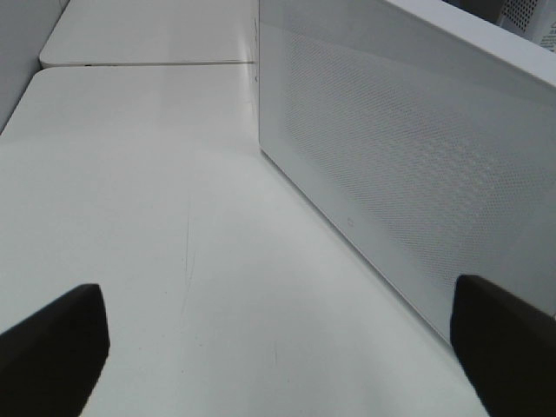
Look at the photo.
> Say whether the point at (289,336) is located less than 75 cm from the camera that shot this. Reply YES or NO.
YES
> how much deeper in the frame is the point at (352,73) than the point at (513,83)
11.6 cm
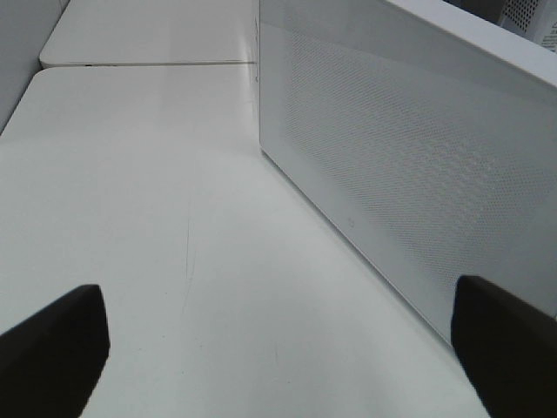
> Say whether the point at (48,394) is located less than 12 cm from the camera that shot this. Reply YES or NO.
YES
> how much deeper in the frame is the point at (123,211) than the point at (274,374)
13.1 cm
